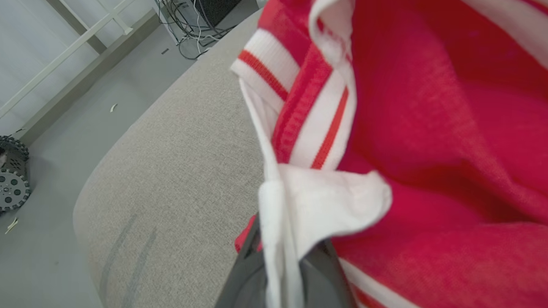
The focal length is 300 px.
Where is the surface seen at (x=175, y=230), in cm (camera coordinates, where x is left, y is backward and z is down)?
(8.0, -24.0, 6.2)

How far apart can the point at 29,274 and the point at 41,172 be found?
27.66 inches

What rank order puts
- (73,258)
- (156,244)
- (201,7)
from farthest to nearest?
1. (201,7)
2. (73,258)
3. (156,244)

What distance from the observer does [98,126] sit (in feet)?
5.469

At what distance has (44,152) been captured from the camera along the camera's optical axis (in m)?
1.853

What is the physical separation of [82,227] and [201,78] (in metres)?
0.240

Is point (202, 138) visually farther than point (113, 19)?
No

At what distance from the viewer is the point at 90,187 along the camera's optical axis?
40.0 cm

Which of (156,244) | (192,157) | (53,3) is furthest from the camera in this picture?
(53,3)

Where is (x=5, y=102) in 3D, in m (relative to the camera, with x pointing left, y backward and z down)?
(1.683, -1.923, -0.319)

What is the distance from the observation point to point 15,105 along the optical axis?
1.963m

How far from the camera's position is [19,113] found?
199.3 centimetres

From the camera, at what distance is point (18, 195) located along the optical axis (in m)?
1.603

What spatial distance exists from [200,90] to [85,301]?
3.231 feet

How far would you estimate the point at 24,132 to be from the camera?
6.422 ft

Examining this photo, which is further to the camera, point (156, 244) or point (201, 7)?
point (201, 7)

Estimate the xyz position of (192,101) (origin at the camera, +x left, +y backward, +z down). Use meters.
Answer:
(0.100, -0.381, -0.063)

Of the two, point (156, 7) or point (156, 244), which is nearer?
point (156, 244)

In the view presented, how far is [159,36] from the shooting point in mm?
1988

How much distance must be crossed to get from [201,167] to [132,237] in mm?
92

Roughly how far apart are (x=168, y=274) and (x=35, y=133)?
7.585ft

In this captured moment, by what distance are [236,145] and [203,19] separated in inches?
55.08

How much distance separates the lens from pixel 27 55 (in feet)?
6.245
